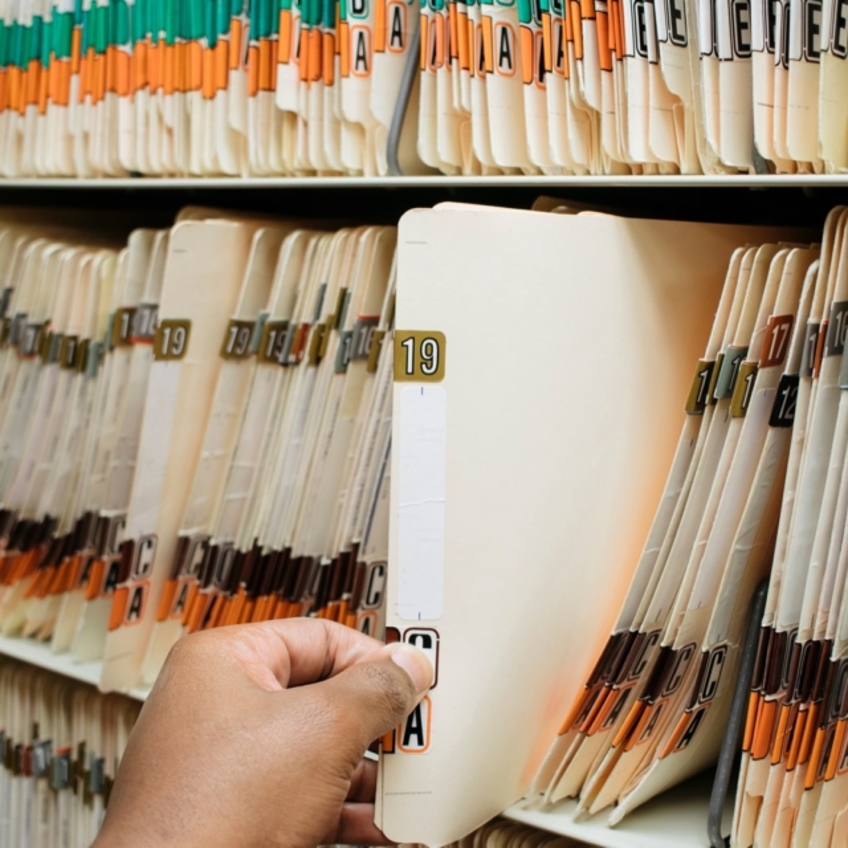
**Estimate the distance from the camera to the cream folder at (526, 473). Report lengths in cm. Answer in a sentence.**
That's 65.3 cm.

